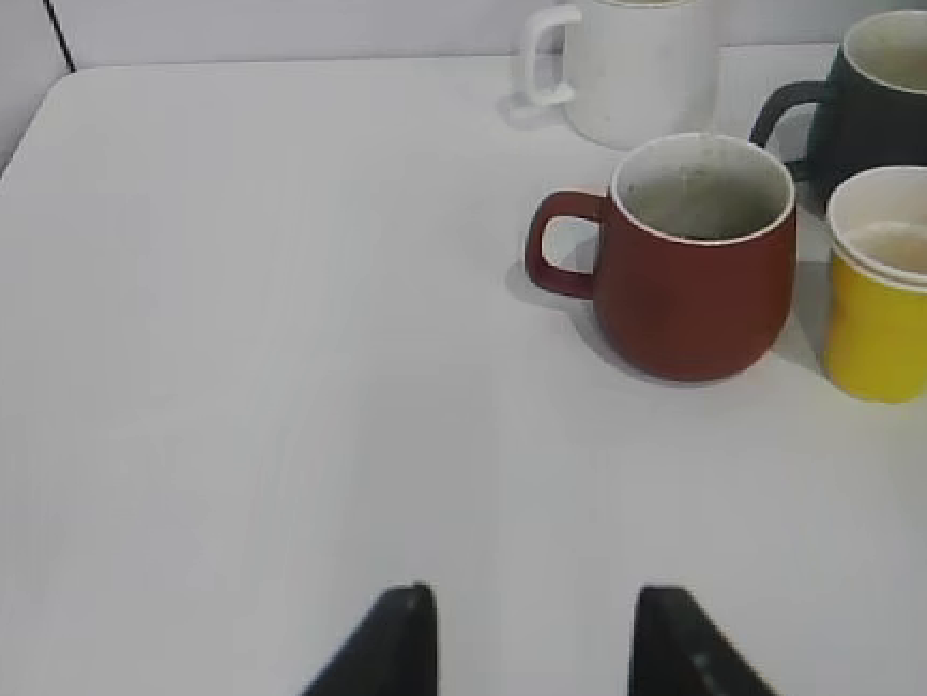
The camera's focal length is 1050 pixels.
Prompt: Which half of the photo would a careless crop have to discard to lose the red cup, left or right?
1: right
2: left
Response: 1

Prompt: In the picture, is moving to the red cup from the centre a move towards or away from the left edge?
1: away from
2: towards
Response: 1

